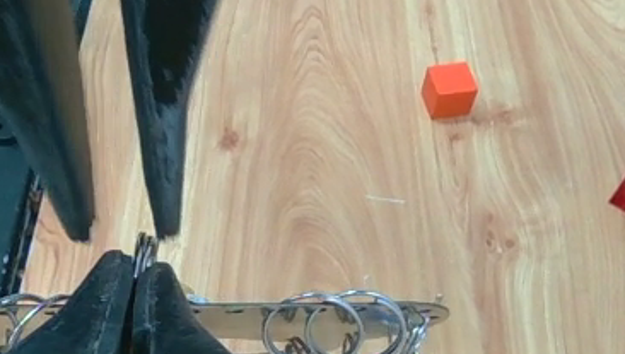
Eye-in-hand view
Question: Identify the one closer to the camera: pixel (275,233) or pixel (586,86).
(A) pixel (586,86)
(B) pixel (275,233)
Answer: (B) pixel (275,233)

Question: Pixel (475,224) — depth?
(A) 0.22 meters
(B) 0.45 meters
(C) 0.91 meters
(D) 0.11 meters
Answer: (B) 0.45 meters

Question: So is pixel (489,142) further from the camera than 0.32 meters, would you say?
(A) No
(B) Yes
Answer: (B) Yes

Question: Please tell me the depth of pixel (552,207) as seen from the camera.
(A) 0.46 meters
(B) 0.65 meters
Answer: (A) 0.46 meters

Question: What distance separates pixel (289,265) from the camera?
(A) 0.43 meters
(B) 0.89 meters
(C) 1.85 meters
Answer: (A) 0.43 meters

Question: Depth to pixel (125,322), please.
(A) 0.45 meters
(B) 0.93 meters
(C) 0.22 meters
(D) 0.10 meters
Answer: (D) 0.10 meters

